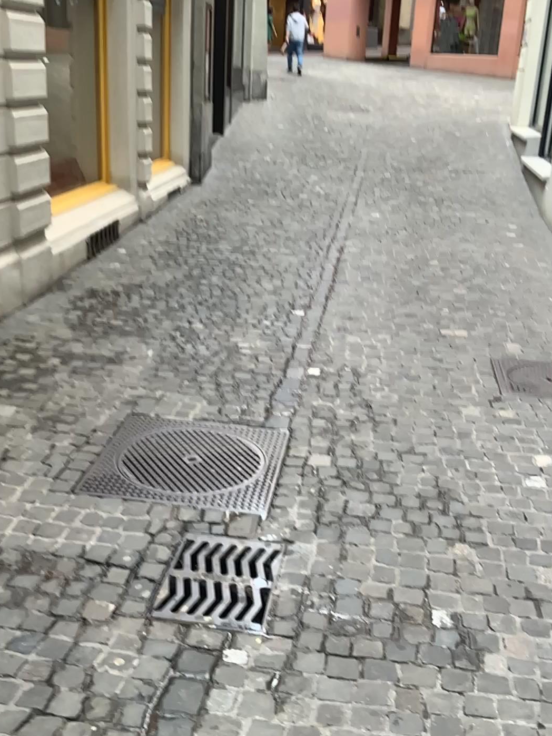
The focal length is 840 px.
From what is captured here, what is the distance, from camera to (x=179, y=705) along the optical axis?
2337mm

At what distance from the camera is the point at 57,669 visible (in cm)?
244

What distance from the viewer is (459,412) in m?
4.35

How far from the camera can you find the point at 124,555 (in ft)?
10.1

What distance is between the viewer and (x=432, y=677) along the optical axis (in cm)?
248

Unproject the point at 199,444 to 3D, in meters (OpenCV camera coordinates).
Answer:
(-0.36, 0.36, 3.94)

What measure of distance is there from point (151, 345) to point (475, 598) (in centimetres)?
266

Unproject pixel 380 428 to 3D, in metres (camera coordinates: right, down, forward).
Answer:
(0.52, 0.30, 4.16)

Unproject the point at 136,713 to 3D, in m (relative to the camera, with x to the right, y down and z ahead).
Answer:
(-0.38, 0.94, 2.29)

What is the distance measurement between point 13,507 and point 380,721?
5.65 feet

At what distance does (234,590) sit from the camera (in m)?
2.89

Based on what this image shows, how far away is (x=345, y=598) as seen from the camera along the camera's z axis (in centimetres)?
286

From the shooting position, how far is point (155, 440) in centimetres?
396

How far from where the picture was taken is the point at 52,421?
408cm

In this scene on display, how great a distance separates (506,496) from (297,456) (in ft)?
3.11
